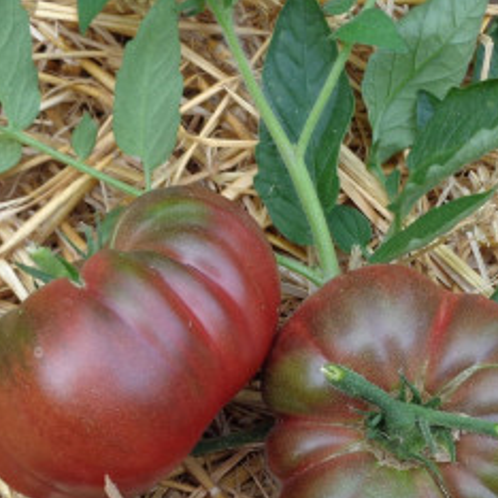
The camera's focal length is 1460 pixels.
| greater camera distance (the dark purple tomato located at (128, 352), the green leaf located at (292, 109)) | green leaf |
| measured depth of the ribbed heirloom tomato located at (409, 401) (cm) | 38.6 |
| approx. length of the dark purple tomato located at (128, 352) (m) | 0.094 |
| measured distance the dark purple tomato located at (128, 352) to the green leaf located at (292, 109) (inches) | 4.4 |
